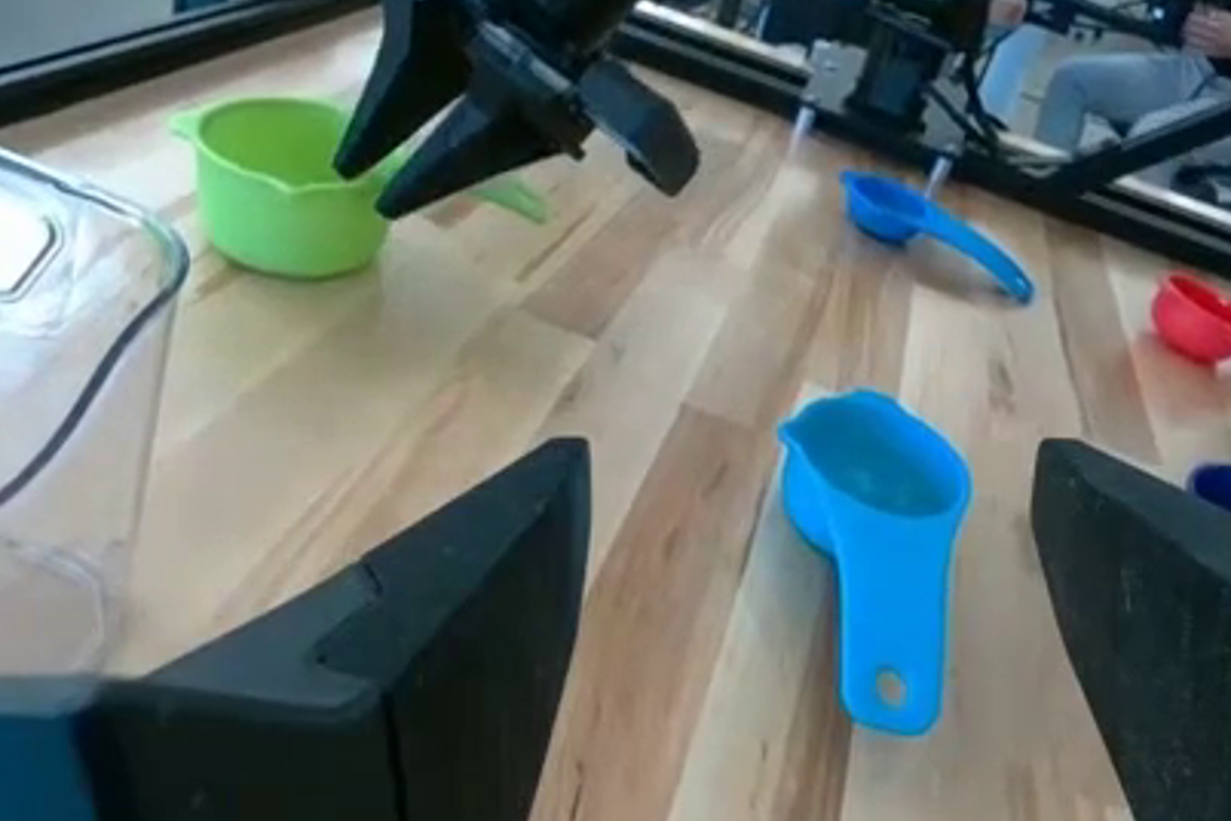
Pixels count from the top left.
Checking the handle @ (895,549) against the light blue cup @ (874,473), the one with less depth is the handle.
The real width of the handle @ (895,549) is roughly 3.3 centimeters.
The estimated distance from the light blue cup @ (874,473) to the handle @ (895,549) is 5.6 centimeters.
